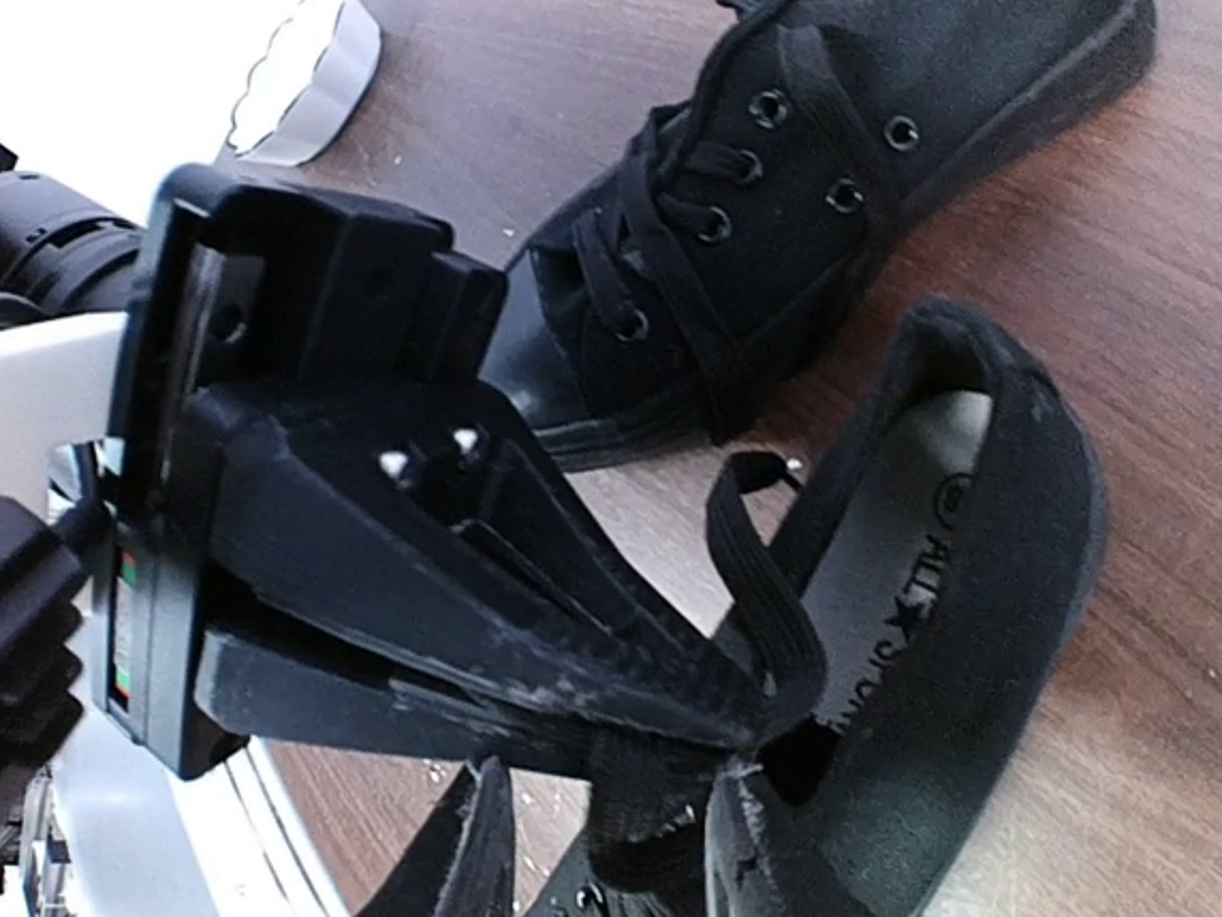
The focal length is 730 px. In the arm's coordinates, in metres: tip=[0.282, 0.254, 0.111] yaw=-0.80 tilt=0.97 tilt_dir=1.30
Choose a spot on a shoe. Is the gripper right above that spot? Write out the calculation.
Shoe: at (872, 88)
Spot straight below the gripper: (607, 787)
Offset right in the picture: about 0.048 m
Offset up in the picture: about 0.134 m
Picture right, in the arm's axes = (cos(yaw), sin(yaw)) = (cos(-0.80), sin(-0.80)) = (0.697, -0.717)
Picture up, in the arm's axes = (-sin(yaw), cos(yaw)) = (0.717, 0.697)
Move = offset right * picture right + offset up * picture up = 0.048 * (0.697, -0.717) + 0.134 * (0.717, 0.697) = (0.130, 0.059) m
New position = tip + move = (0.282, 0.254) + (0.130, 0.059) = (0.412, 0.313) m
Length of the move = sqrt(0.130^2 + 0.059^2) = 0.143 m
Lined up (within 0.02 m)? 0.143 >= 0.02, so no
